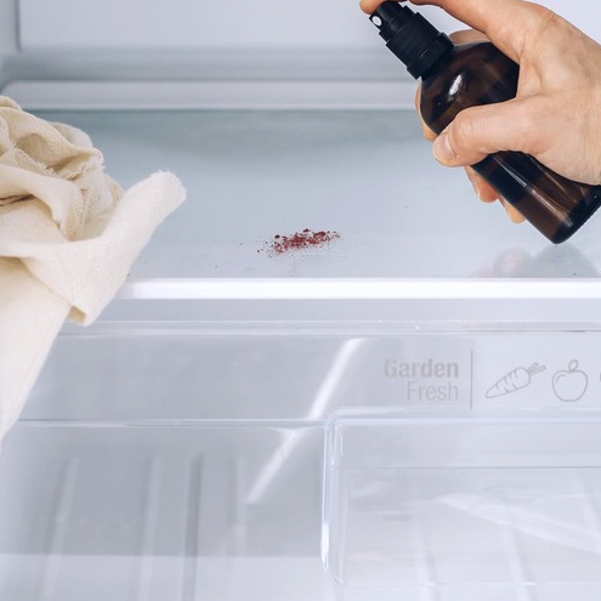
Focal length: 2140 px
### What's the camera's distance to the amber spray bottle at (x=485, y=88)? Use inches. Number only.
45.0

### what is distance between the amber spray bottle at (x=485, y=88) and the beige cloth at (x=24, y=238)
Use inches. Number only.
10.3

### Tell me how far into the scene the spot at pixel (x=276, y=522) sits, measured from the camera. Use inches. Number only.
48.9

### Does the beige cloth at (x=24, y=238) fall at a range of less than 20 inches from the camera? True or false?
False.

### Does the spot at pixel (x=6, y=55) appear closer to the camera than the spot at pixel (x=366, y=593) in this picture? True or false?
False.

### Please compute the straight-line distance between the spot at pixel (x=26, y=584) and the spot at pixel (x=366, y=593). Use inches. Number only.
7.7

